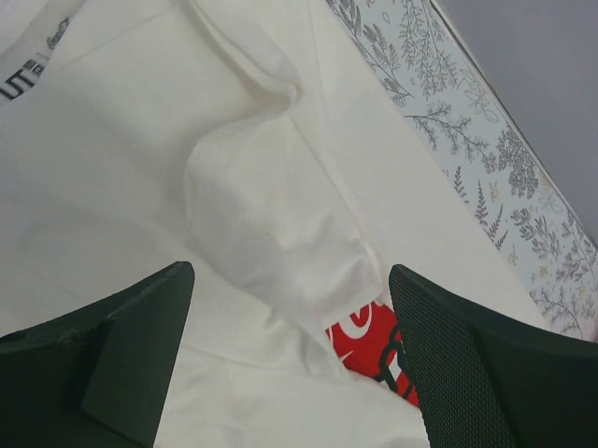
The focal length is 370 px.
3D distance between pixel column 186, row 310 and pixel column 473, row 240 ... 27.3 cm.
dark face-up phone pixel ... Dark face-up phone not visible.
camera depth of pixel column 77, row 385 ... 7.1 cm.
red logo pixel ... column 364, row 338
